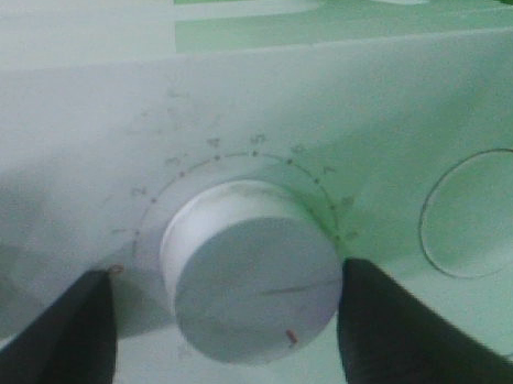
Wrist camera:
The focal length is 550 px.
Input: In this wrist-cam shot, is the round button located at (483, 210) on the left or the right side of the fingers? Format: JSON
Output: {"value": "right"}
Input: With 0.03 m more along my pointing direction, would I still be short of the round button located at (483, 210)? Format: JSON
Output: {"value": false}
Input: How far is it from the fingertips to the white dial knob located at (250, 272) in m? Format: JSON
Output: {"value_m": 0.016}
